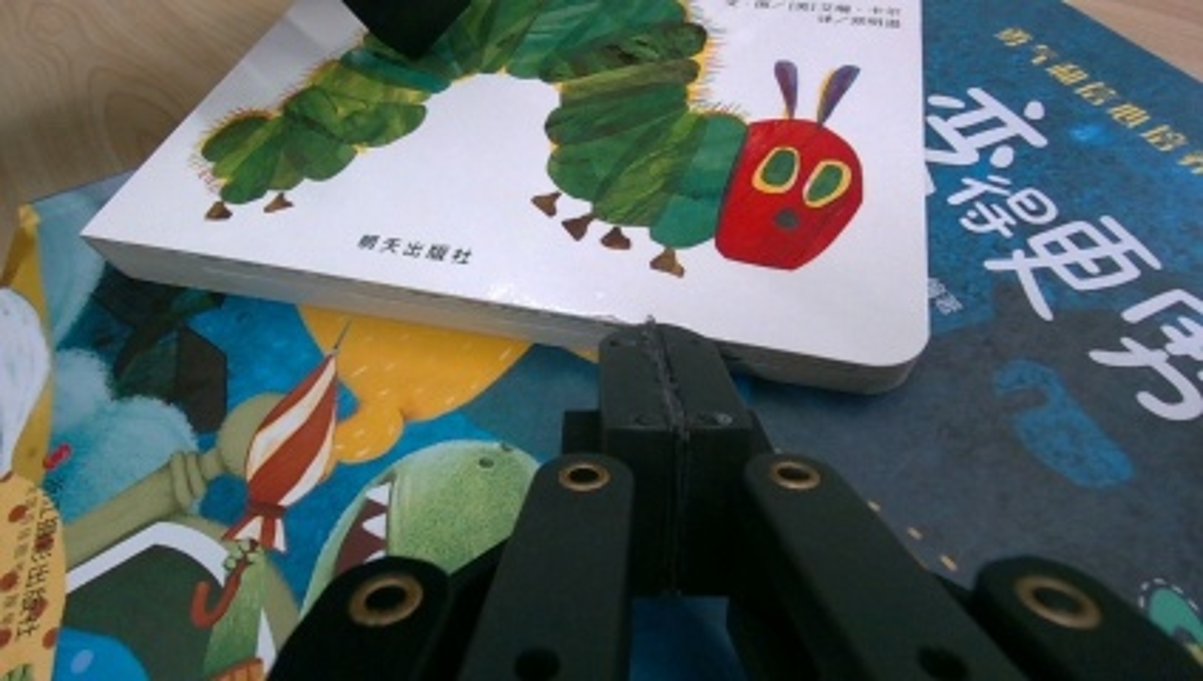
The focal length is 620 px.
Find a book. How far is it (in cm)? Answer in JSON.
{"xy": [628, 163], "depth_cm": 13.3}
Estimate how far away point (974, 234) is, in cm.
12.8
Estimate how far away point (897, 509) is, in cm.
10.0
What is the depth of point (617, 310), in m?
0.096
